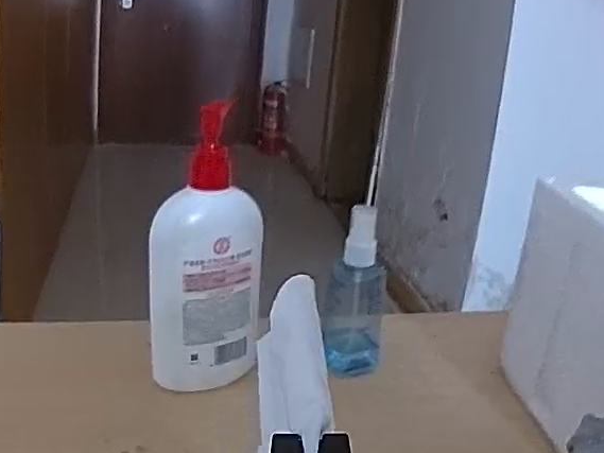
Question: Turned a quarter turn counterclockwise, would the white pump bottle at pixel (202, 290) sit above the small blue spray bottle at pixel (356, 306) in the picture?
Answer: no

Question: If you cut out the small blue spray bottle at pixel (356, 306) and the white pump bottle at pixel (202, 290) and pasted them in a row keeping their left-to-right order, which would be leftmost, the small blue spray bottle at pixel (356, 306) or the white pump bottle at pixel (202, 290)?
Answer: the white pump bottle

